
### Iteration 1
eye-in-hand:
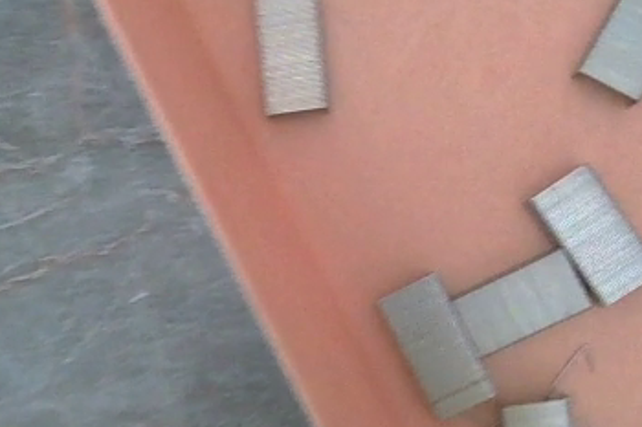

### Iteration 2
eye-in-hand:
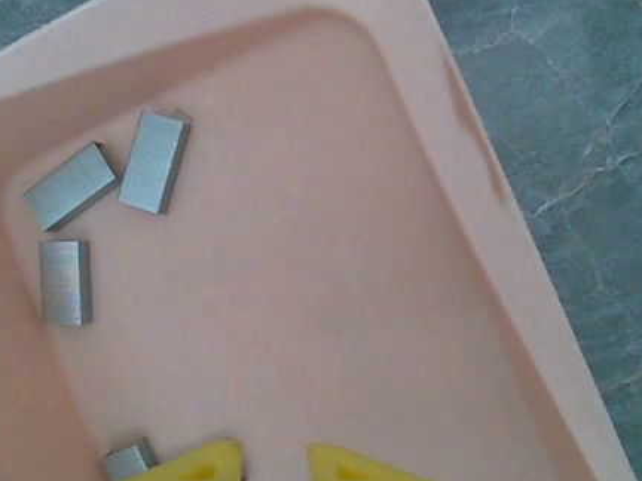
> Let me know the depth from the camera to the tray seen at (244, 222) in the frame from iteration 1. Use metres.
0.118
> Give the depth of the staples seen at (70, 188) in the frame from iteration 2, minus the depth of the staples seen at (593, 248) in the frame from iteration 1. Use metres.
0.028
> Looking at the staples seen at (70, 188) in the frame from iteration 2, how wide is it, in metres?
0.014
